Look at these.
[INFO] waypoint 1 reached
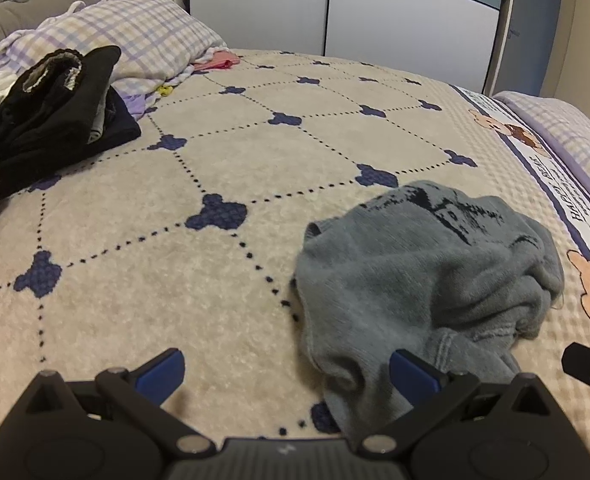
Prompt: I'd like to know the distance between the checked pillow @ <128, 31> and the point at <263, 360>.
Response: 79.7 centimeters

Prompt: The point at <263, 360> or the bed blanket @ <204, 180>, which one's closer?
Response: the point at <263, 360>

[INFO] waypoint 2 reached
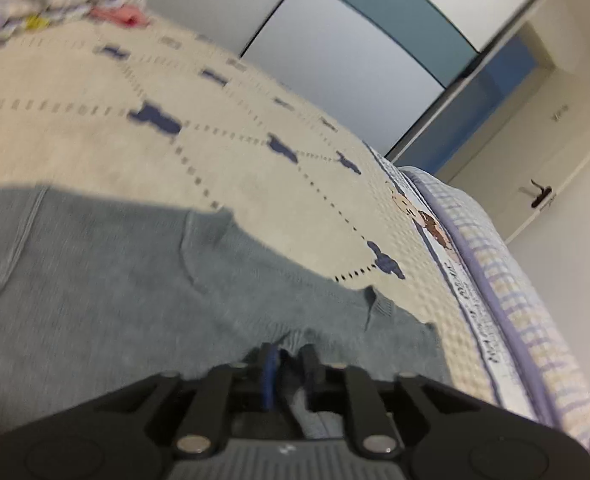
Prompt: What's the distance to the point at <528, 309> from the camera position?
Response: 58.5 centimeters

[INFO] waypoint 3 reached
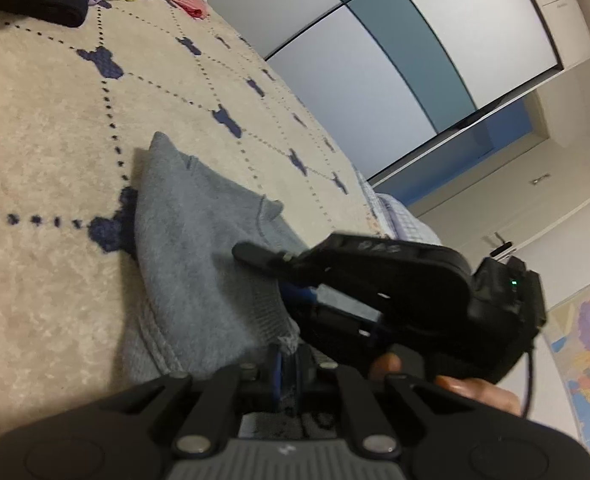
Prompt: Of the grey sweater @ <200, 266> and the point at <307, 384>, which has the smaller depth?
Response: the point at <307, 384>

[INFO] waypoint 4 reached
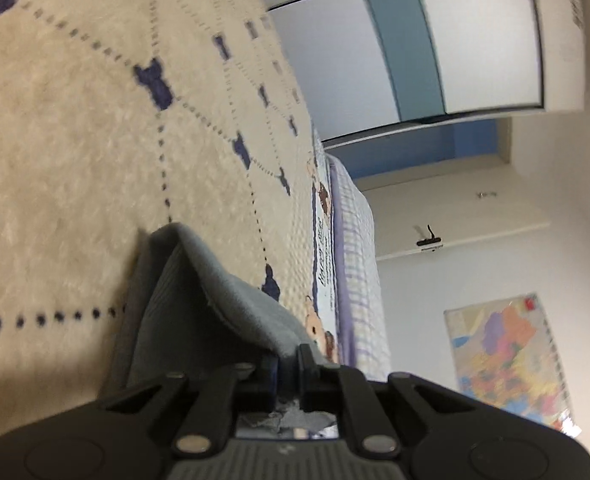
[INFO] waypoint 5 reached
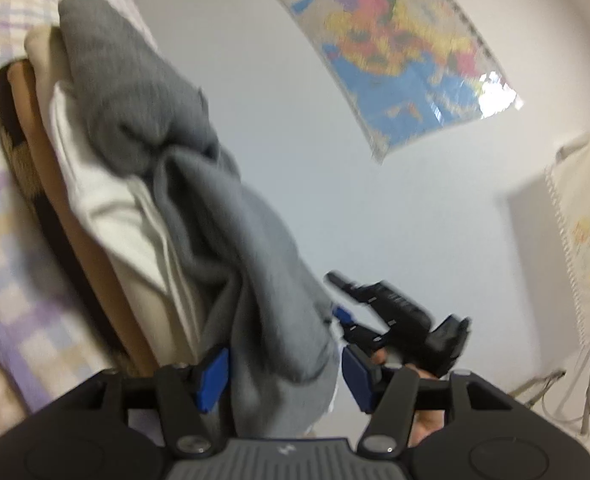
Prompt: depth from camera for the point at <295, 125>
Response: 118.0 centimeters

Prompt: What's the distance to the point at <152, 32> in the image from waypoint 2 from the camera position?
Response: 57.1 centimeters

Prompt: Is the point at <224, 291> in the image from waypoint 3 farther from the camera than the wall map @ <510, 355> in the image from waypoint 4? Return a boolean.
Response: false

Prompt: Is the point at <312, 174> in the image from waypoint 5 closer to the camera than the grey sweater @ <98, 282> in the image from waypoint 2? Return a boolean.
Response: false

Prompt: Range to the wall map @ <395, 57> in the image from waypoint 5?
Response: 108.9 centimeters

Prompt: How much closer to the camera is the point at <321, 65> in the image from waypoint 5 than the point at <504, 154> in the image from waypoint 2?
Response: 72.5 centimeters

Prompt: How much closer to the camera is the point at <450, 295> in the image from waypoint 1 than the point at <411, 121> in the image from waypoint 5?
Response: 93.5 centimeters

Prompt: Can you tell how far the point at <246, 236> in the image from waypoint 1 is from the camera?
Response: 29.2 centimeters

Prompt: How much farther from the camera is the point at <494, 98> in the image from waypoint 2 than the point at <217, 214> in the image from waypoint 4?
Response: 176.9 centimeters

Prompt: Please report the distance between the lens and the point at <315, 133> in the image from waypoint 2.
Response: 65.2 centimeters

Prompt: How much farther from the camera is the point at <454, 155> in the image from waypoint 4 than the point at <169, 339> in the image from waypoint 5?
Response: 270.4 centimeters

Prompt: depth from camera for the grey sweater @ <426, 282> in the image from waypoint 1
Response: 17.7 centimeters

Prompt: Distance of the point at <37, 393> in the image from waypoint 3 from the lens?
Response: 8.4 centimeters

